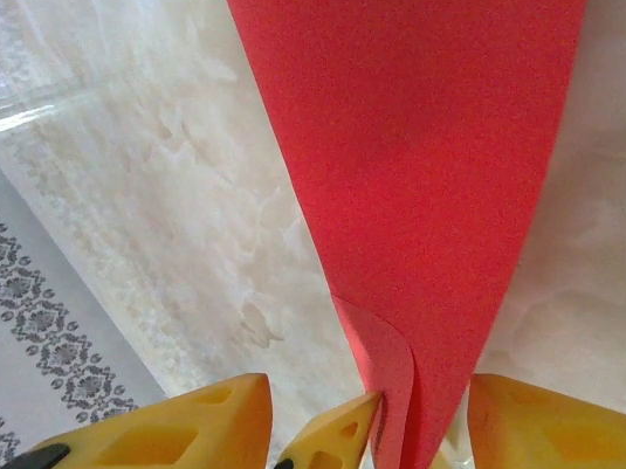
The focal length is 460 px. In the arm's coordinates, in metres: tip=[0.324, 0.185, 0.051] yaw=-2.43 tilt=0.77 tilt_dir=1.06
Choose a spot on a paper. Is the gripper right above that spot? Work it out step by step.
Paper: at (426, 136)
Where the gripper would land: (465, 298)
Gap right in the picture: about -0.018 m
Gap up in the picture: about 0.038 m
Picture right, in the arm's axes = (cos(yaw), sin(yaw)) = (cos(-2.43), sin(-2.43)) = (-0.757, -0.653)
Picture up, in the arm's axes = (-sin(yaw), cos(yaw)) = (0.653, -0.757)
Move = gap right * picture right + gap up * picture up = -0.018 * (-0.757, -0.653) + 0.038 * (0.653, -0.757) = (0.038, -0.017) m
Goal = tip + move = (0.324, 0.185) + (0.038, -0.017) = (0.362, 0.168) m
Distance to move = sqrt(0.038^2 + (-0.017)^2) = 0.042 m
Lined up (within 0.02 m)? 0.042 >= 0.02, so no
